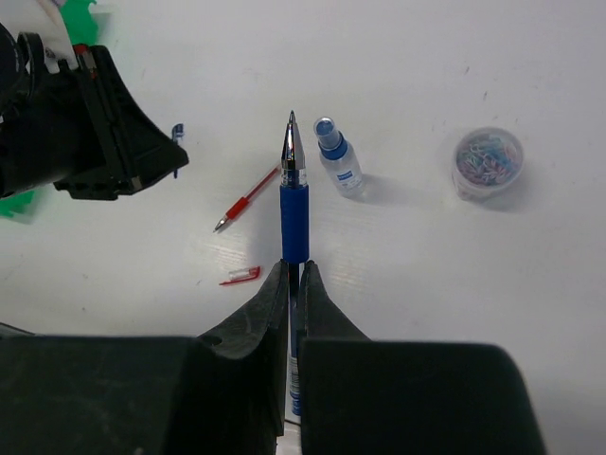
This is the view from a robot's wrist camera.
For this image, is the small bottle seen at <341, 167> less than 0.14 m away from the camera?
no

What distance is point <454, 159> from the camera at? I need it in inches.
Around 13.3 in.

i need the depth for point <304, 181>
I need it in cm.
Depth: 12.9 cm.

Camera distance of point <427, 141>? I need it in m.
Depth: 0.400 m.

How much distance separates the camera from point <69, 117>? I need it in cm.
About 22.4 cm.

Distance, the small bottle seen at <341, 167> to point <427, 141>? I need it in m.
My estimate is 0.127 m.

